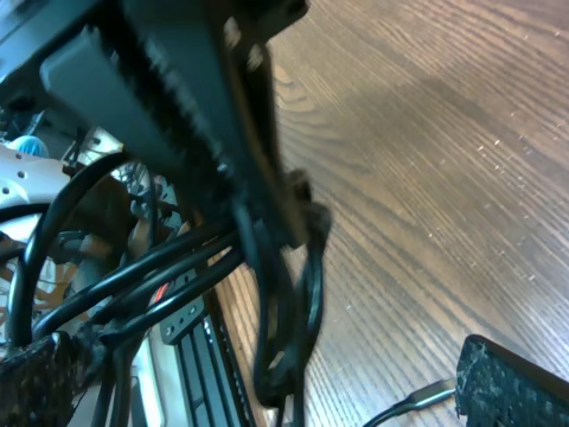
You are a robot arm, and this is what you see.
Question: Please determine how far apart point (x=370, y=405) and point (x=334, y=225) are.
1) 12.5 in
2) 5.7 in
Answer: 2

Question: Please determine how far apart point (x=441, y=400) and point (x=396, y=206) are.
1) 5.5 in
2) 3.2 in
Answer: 1

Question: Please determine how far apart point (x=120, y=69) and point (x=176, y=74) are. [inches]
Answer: 0.6 in

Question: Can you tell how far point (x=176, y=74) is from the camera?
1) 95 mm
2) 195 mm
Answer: 1

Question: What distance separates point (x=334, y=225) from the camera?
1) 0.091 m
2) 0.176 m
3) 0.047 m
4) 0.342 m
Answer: 4

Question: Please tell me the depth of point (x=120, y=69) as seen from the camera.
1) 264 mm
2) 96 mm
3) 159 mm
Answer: 2

